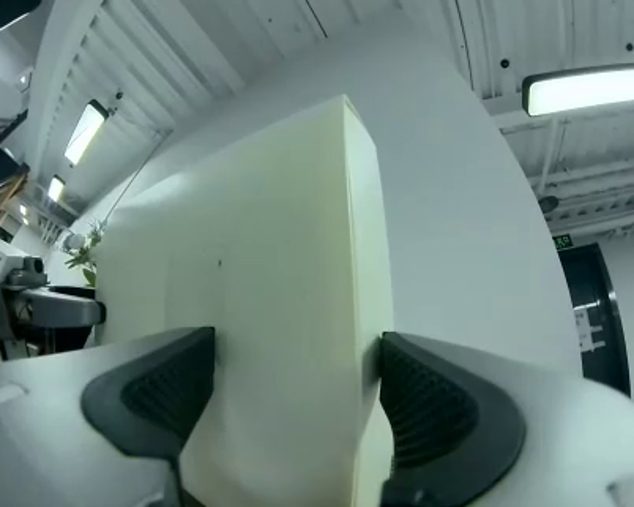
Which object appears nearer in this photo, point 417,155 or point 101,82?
point 417,155

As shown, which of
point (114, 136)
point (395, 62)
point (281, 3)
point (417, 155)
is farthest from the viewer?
point (114, 136)

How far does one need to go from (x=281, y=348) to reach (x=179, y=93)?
2.10 meters

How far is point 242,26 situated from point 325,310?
1658 mm

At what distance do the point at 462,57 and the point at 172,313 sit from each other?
1704 millimetres

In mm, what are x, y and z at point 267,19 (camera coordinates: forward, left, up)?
(940, 257, 1307)

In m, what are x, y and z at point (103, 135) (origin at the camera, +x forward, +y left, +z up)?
(1.749, 2.270, 1.188)

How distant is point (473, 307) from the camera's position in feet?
0.73

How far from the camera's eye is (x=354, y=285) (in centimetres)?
8.3

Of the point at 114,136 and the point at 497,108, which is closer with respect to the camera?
the point at 497,108

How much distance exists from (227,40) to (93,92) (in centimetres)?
157.2

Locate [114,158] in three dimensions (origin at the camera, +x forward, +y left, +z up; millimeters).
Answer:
(2058, 2359, 1034)

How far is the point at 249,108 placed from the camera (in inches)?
34.89

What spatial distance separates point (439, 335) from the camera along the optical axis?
0.23m

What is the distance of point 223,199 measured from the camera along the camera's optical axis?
0.345ft

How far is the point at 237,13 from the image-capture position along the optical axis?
0.90 meters

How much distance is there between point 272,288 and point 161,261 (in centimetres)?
7.7

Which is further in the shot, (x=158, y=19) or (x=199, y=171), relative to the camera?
(x=158, y=19)

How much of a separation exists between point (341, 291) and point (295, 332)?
23mm

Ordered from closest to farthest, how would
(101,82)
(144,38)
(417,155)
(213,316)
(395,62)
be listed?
1. (213,316)
2. (417,155)
3. (395,62)
4. (144,38)
5. (101,82)

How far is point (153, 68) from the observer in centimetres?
119.9

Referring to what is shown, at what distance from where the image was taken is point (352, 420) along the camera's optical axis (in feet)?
0.25

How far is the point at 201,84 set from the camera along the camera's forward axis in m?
1.34
